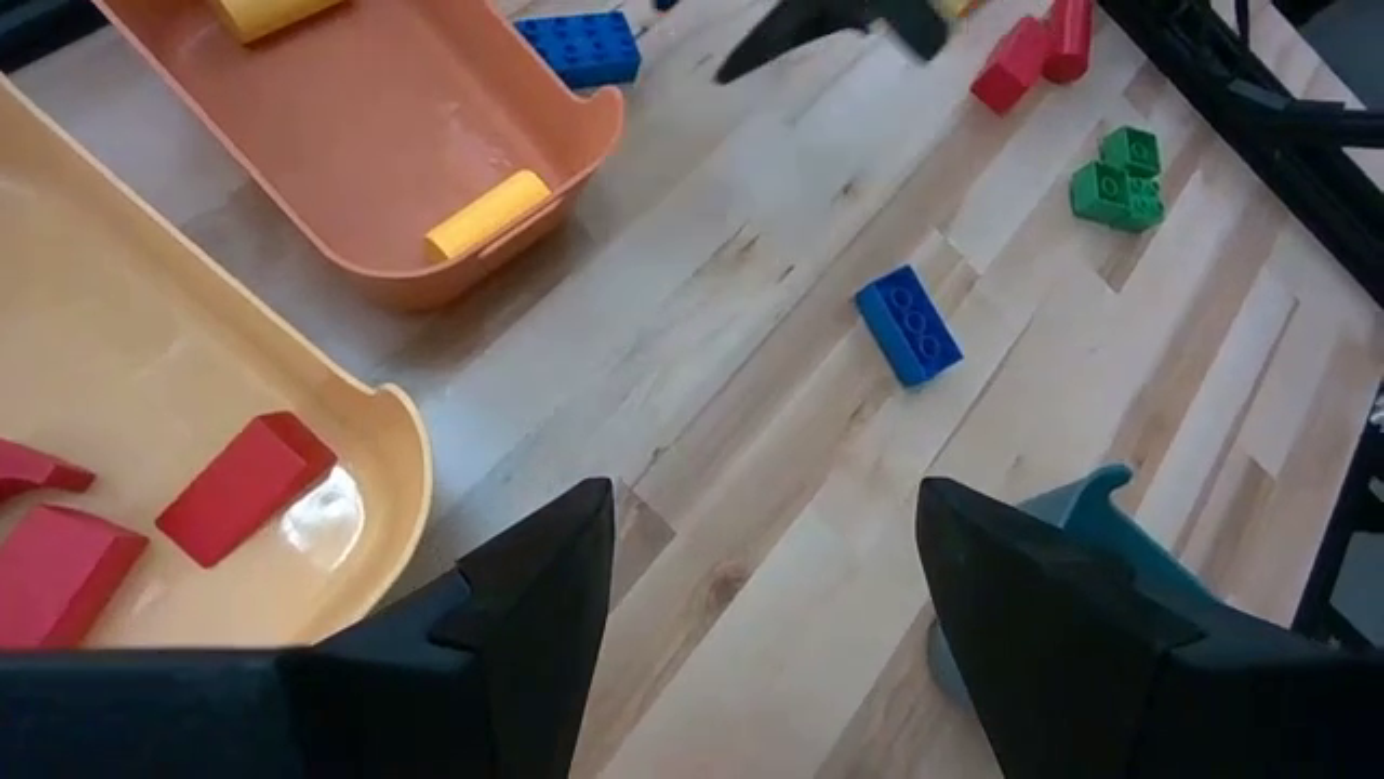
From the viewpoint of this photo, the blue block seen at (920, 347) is 39.7 centimetres away.
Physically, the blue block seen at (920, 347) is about 6.4 centimetres in length.
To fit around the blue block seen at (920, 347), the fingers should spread 3.9 centimetres.
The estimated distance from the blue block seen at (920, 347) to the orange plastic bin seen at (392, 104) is 30.8 centimetres.
